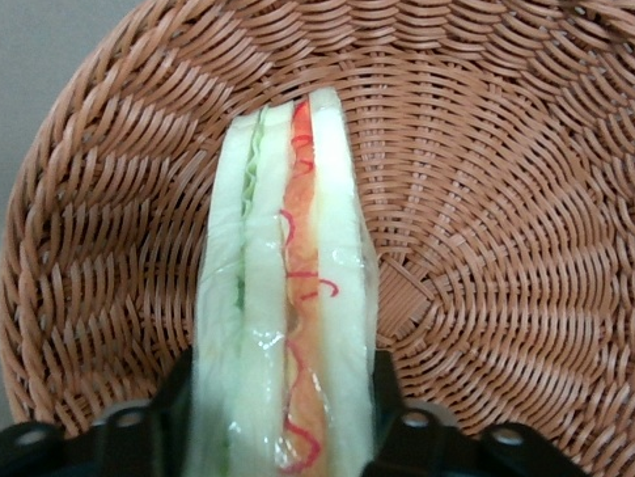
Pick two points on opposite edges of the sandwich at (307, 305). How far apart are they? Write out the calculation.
Actual size ≈ 5.4 cm
Edges: (196, 300), (377, 309)
Size in pixels = √((377 - 196)² + (309 - 300)²) = 181 px
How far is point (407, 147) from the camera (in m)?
0.219
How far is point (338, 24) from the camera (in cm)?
20.2
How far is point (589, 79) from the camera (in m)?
0.203
